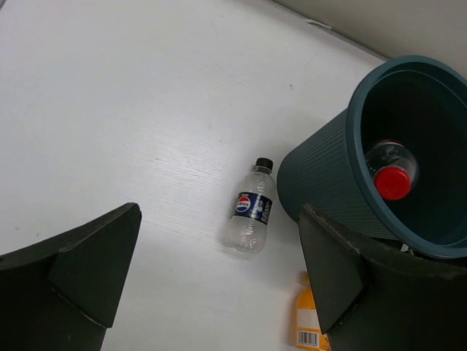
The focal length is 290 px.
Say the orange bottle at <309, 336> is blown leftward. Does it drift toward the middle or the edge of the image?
The middle.
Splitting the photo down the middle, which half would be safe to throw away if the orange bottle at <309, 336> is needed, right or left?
Left.
